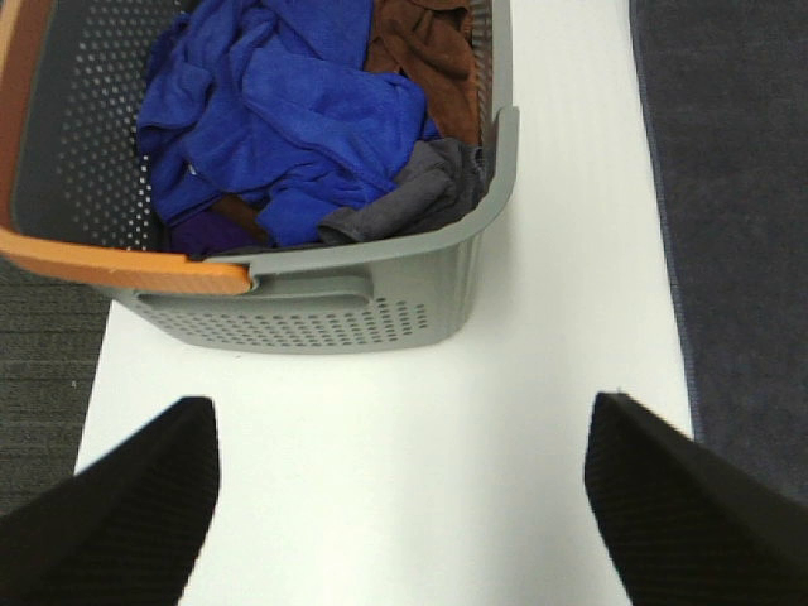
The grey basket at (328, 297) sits 20.6 centimetres from the gripper's fingertips.
